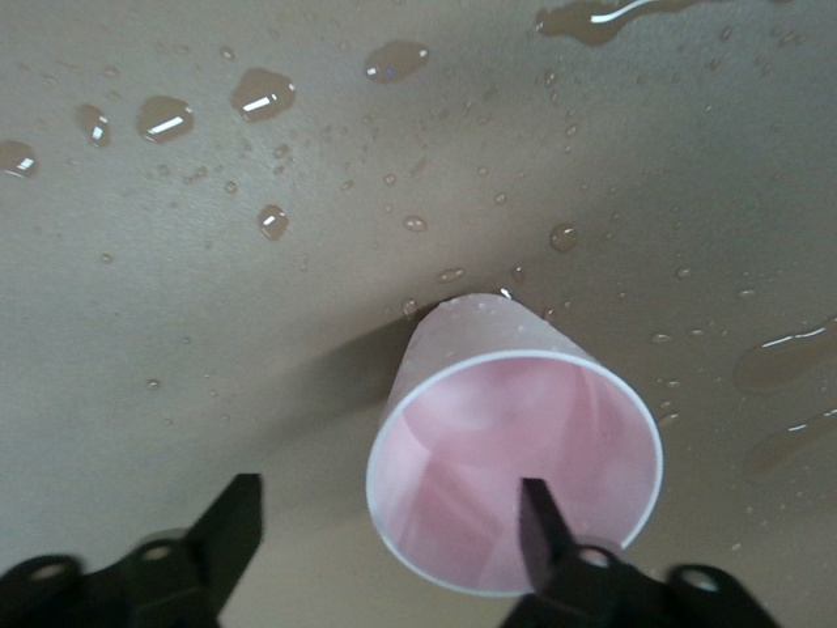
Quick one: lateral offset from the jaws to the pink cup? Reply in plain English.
Roughly 4.2 centimetres to the right.
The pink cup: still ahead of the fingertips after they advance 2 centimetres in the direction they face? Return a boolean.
True
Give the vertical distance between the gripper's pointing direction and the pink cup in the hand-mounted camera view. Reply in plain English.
Offset is 2.4 centimetres up.
